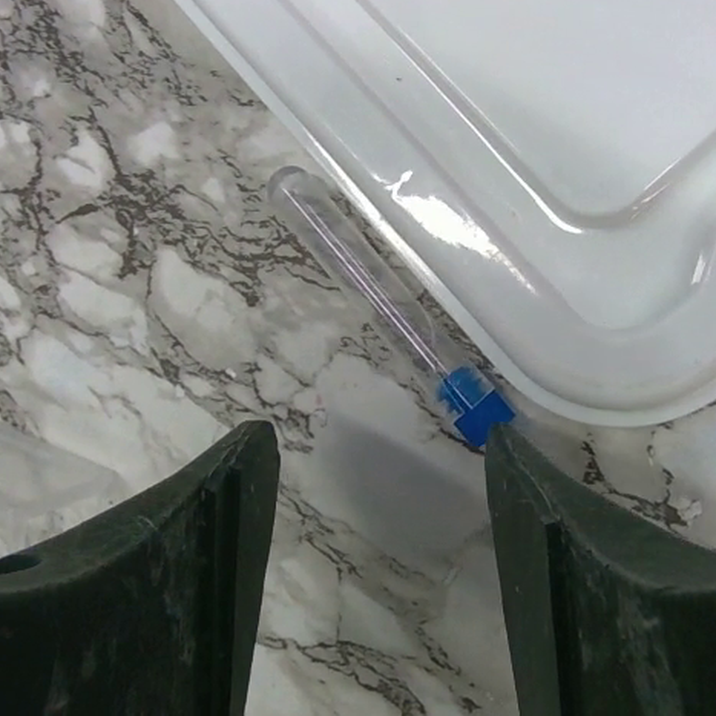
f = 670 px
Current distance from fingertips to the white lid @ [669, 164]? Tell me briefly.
The white lid @ [669, 164] lies roughly 3.3 in from the fingertips.
